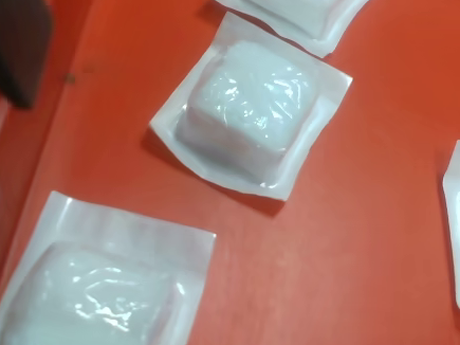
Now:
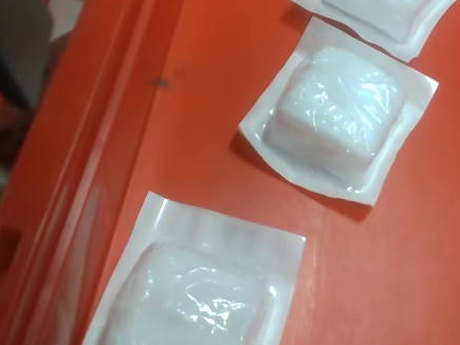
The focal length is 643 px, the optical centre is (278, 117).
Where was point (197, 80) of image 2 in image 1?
[107, 76]
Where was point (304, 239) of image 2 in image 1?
[214, 236]
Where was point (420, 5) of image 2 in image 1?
[335, 2]
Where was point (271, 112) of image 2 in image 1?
[184, 108]
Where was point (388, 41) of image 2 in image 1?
[304, 37]
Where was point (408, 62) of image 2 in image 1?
[323, 58]
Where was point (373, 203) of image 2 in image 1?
[286, 198]
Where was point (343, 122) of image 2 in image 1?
[254, 117]
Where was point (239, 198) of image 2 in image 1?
[149, 196]
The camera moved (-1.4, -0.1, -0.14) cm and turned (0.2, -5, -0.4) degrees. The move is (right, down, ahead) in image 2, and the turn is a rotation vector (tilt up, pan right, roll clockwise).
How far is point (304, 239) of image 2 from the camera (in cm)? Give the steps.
Match in image 1: (214, 236)
Lens distortion: small
Corrected for the turn = (214, 236) rotated by (-0.2, 5, 0.4) degrees = (269, 237)
Disparity in x = 269 − 304 = -35 px
Pixels from centre = 269 − 278 = -9 px
Depth = (focal length × move right − pixels from centre × move ahead) / disparity = (643 × (-1.4) − (-9) × (-0.14)) / (-35) = (-900.2 − 1.26) / (-35) = -901.46 / (-35) = 25.8 cm
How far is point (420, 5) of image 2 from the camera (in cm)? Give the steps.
Match in image 1: (335, 2)
Lens distortion: small
Corrected for the turn = (335, 2) rotated by (-0.2, 5, 0.4) degrees = (393, 4)
Disparity in x = 393 − 420 = -27 px
Pixels from centre = 393 − 278 = 115 px
Depth = (focal length × move right − pixels from centre × move ahead) / disparity = (643 × (-1.4) − 115 × (-0.14)) / (-27) = (-900.2 − (-16.1)) / (-27) = -884.1 / (-27) = 32.7 cm
